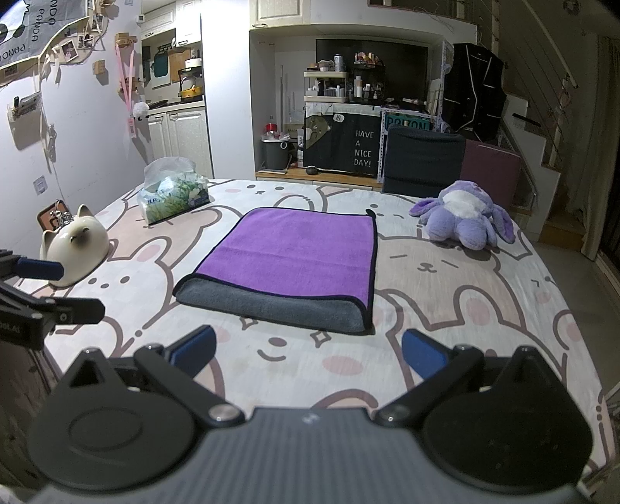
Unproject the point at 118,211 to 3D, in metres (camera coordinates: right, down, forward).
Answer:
(-0.555, -0.152, 0.694)

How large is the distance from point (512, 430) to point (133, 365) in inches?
4.28

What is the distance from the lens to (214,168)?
2420 millimetres

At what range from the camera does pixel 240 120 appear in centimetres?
210.2

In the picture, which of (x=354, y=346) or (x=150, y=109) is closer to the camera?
(x=354, y=346)

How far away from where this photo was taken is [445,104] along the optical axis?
5.327 ft

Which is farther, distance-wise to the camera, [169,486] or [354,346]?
[354,346]

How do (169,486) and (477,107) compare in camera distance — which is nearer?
(169,486)

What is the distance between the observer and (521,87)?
1.380m

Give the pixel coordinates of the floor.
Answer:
(581, 279)

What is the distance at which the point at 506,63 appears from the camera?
1.321 meters

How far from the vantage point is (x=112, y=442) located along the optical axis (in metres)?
0.039

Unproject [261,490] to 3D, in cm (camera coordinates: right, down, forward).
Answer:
(-0.8, 3.7, 3.6)

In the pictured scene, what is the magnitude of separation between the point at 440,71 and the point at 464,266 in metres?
1.879

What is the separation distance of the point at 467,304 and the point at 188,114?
2599 millimetres

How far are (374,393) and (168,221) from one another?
58.8 cm

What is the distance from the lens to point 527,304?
1.298 feet

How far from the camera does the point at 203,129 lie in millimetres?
2224
